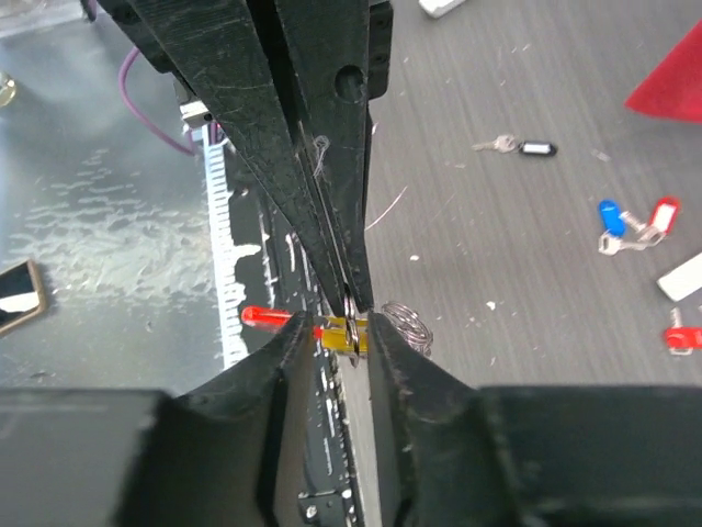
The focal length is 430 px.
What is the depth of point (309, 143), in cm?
11.7
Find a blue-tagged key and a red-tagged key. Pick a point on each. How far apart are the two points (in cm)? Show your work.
Blue-tagged key: pixel (610, 211), depth ≈ 51.2 cm
Red-tagged key: pixel (666, 209), depth ≈ 50.2 cm
Difference across the image ≈ 6.0 cm
Depth difference = 51.2 − 50.2 = 1.0 cm
Distance = √(difference across the image² + depth difference²) = √(6.0² + 1.0²) = 6.1 cm
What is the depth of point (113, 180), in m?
0.610
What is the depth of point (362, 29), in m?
0.098
